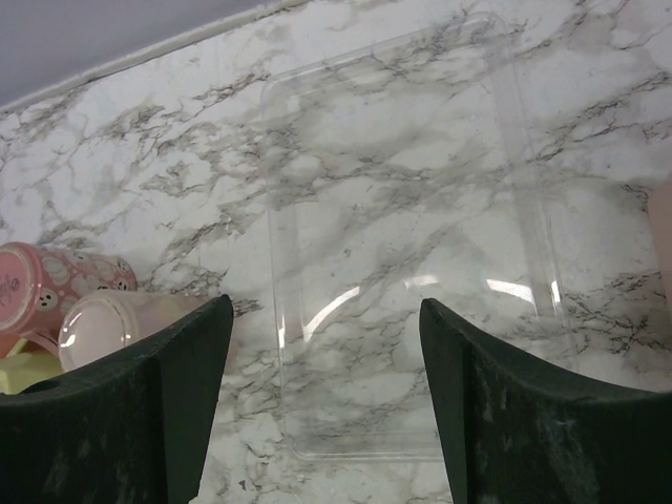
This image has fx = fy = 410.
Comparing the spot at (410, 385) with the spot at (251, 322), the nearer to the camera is the spot at (410, 385).
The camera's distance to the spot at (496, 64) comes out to 37.5 cm.
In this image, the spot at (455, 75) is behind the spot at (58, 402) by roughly 32.4 cm.
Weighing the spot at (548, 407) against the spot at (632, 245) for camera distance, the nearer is the spot at (548, 407).
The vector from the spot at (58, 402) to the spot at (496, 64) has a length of 41.5 cm.
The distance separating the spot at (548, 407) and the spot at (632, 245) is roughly 33.3 cm.
